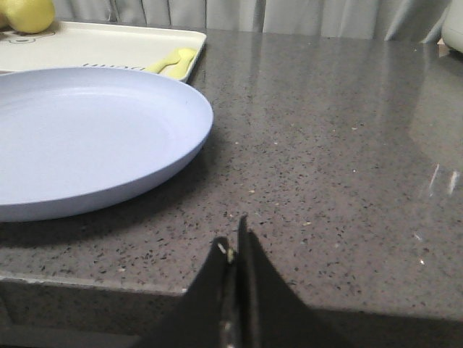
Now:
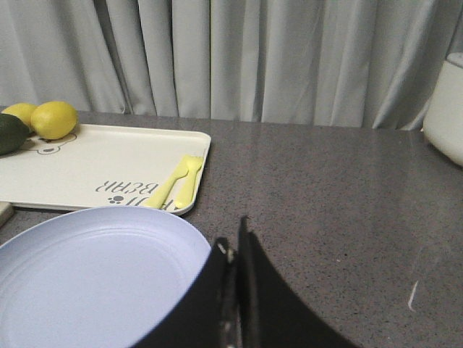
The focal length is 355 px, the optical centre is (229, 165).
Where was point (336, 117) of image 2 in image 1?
[345, 28]
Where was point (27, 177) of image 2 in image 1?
out of view
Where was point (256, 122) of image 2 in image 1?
[257, 32]
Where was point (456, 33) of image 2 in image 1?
out of view
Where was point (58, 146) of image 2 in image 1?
[33, 38]
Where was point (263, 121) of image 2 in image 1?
[265, 31]
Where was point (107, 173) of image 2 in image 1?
[87, 58]
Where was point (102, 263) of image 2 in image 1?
[76, 121]
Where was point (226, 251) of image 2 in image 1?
on the gripper
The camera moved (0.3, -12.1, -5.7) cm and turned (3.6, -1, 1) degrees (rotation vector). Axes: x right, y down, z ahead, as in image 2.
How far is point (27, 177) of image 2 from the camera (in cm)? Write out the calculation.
In image 1: out of view, so can't triangulate
Estimated depth: about 53.0 cm
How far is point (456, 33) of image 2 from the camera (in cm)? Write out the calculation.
In image 1: out of view, so can't triangulate
Estimated depth: about 66.4 cm
